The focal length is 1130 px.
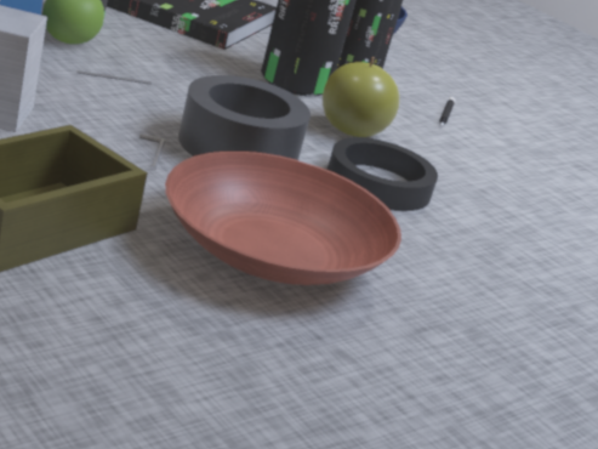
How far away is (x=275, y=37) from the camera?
118.0cm

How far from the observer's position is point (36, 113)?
0.998m

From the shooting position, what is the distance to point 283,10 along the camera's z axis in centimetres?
116.5

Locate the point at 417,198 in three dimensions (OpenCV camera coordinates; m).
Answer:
(0.105, -0.023, 1.004)

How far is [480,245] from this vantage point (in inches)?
38.59

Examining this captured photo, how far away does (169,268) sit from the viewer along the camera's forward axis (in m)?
0.819

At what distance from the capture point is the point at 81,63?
1128 millimetres

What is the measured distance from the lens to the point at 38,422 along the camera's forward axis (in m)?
0.636

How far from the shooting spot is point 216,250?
31.45 inches
